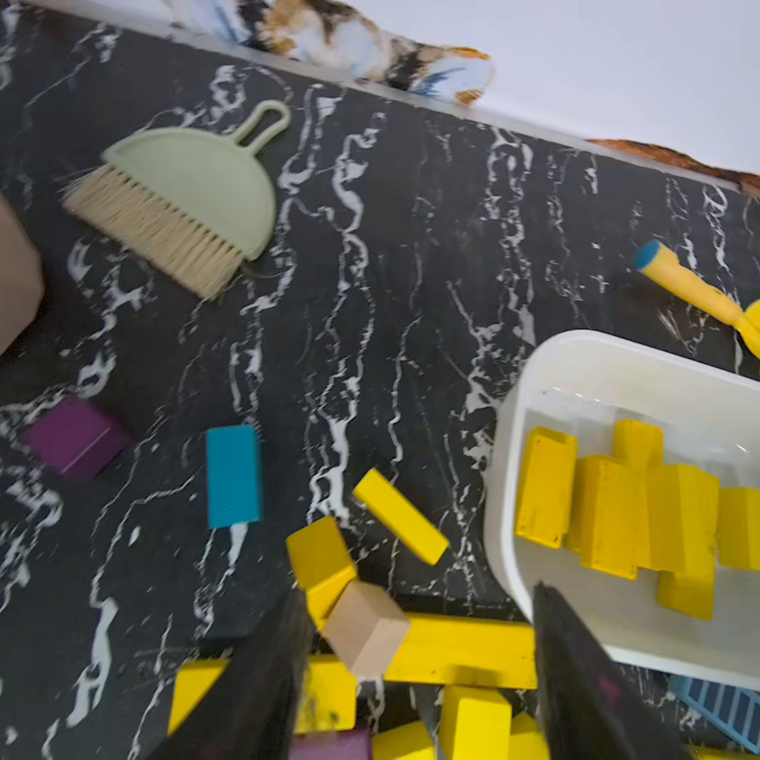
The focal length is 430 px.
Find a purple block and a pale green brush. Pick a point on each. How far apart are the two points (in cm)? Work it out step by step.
Purple block: pixel (75, 439), depth ~ 21.9 cm
Pale green brush: pixel (180, 196), depth ~ 29.1 cm
Offset across the image ~ 14.5 cm
Depth offset = 29.1 - 21.9 = 7.2 cm
Straight-line distance = sqrt(offset across the image**2 + depth offset**2) = sqrt(14.5**2 + 7.2**2) = 16.2 cm
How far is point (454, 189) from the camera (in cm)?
35.1
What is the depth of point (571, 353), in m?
0.26
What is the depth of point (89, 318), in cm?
26.5
